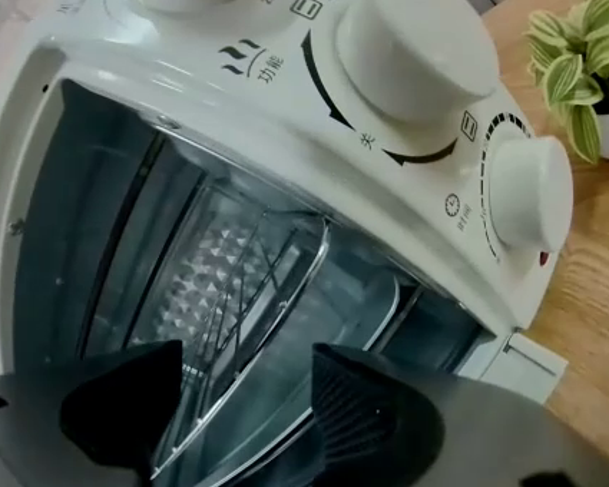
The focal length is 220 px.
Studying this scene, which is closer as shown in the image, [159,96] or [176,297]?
[159,96]

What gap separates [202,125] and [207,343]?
0.347 m

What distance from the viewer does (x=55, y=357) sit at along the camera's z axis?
7.1 cm

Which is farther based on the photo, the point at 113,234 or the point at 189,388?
the point at 189,388

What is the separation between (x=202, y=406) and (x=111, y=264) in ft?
0.913

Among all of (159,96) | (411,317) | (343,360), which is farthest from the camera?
(411,317)

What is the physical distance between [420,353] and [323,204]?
133 millimetres

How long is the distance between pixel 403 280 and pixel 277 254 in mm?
211

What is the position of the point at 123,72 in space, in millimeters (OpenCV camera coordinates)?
(-41, -44, 32)

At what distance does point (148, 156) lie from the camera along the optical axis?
0.290ft

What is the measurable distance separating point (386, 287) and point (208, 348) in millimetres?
312

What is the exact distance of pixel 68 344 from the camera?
8.2 cm

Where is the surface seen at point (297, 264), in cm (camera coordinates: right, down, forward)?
(-0.9, 2.7, 28.4)

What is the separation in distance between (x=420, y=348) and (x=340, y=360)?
3.63 inches

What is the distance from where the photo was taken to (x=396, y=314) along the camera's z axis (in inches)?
5.72

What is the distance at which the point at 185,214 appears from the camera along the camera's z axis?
0.219 m

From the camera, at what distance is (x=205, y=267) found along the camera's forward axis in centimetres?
28.2

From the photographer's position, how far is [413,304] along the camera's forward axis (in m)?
0.146

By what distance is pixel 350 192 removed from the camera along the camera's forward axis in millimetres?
52

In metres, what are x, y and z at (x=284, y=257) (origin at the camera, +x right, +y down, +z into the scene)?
(-0.027, 0.019, 0.297)

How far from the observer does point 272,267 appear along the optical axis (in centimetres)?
30.1

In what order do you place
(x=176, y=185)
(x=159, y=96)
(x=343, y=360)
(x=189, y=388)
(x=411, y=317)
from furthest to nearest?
(x=189, y=388) → (x=176, y=185) → (x=411, y=317) → (x=343, y=360) → (x=159, y=96)

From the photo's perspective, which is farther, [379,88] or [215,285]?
[215,285]
